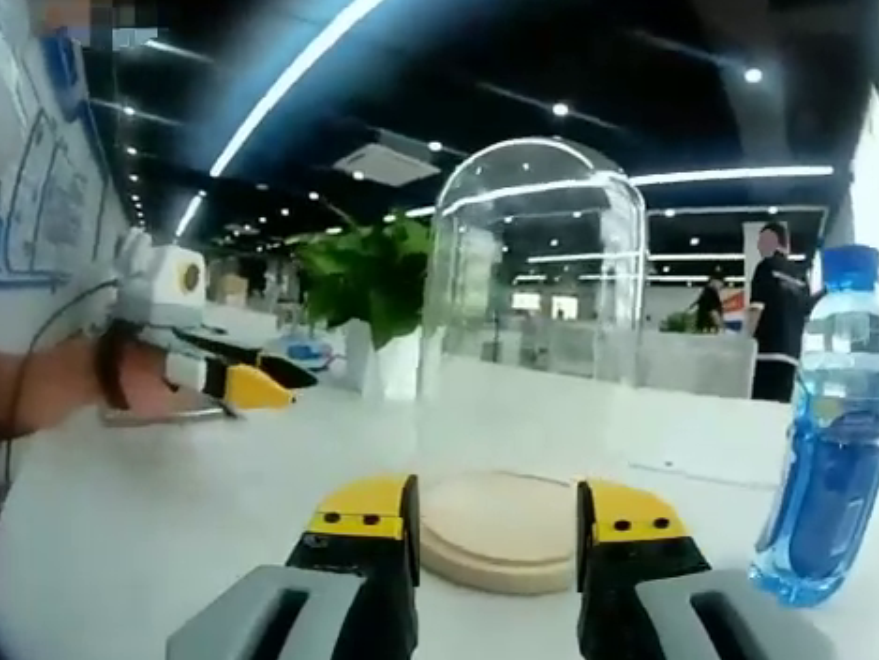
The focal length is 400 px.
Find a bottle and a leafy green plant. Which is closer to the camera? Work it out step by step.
Bottle: at (806, 501), depth ≈ 13.5 cm
Leafy green plant: at (364, 272), depth ≈ 57.1 cm
Comparison: 13.5 < 57.1
Closer: bottle
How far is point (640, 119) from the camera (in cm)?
307.3
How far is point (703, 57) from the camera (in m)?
2.193
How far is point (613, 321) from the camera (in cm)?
22.7
